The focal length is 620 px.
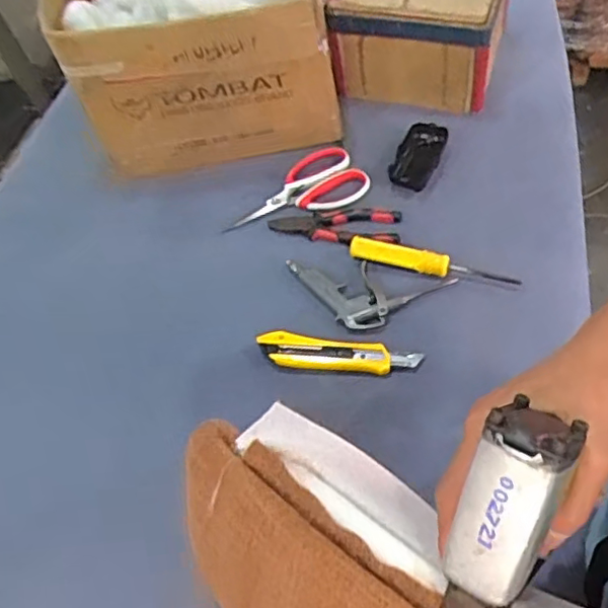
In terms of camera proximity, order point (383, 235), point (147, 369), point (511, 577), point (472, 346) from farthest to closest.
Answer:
point (147, 369) → point (383, 235) → point (472, 346) → point (511, 577)

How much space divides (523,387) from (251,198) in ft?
1.836

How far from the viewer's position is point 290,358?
2.159ft

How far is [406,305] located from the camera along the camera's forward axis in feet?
2.215

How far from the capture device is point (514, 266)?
2.209 feet

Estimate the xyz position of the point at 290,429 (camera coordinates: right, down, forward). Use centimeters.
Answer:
(-0.7, 8.4, 41.7)

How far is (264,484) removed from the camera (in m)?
0.387

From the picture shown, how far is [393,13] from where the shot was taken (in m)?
0.815

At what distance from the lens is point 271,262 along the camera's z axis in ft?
2.488

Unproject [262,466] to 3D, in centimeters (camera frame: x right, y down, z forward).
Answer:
(-2.4, 10.3, 39.3)

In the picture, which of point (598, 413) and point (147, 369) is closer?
point (598, 413)

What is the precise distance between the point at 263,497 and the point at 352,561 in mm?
69

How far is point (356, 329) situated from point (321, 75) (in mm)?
327

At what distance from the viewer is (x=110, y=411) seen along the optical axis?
2.765ft

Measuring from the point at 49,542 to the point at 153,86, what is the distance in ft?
1.930

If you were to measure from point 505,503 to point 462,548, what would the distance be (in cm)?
3.6

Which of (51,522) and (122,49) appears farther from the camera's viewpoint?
(51,522)

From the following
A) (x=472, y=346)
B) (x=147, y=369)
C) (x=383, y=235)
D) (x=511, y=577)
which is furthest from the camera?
(x=147, y=369)

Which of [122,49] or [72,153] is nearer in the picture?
[122,49]

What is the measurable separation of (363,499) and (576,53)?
181.1 cm

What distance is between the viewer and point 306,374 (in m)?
0.650

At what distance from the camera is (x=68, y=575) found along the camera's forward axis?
2.807 ft

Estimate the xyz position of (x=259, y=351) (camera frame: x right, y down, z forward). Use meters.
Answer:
(-0.042, 0.051, 0.667)
